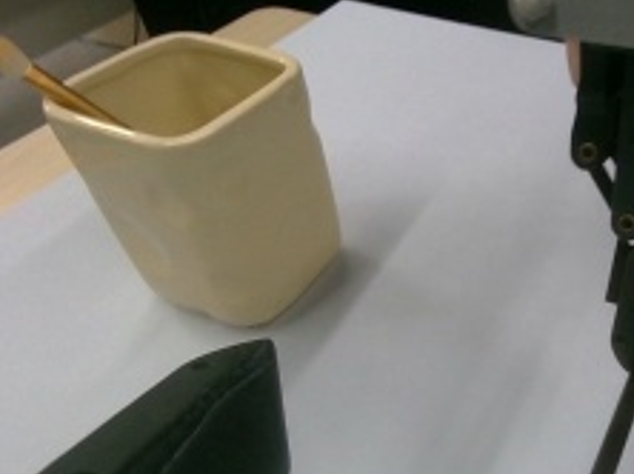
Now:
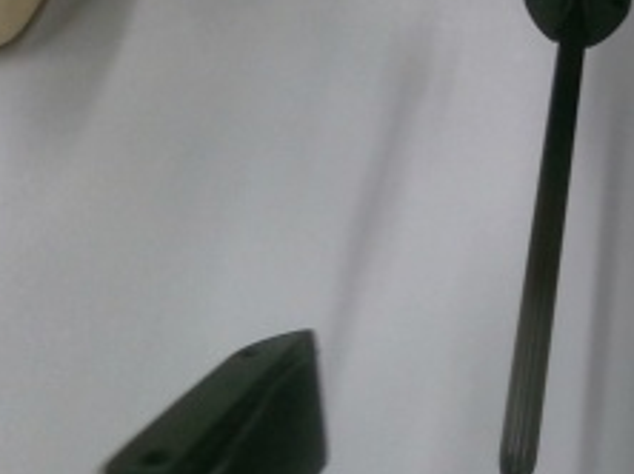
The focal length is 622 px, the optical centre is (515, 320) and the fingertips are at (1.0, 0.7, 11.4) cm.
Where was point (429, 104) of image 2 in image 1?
[538, 403]
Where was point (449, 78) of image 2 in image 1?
[556, 385]
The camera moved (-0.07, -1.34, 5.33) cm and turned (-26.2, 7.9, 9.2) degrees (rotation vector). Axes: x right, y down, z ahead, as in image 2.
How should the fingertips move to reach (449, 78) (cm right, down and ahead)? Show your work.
Same point in image 1: (556, 385)
Lens distortion: small, but the parallax is too slight for a reliable depth
Estimated depth ≈ 22.4 cm
Right of the camera = (x − centre x) × depth / focal length = (449 − 515) × 22.4 / 622 = -2.4 cm
Down from the camera = (y − centre y) × depth / focal length = (78 − 320) × 22.4 / 622 = -8.7 cm
Offset = (right, down, depth) − fingertips = (-2.4, -8.7, 22.4) − (1.0, 0.7, 11.4) = (-3.4, -9.4, 11.0) cm
Is that point where the fingertips would close? no
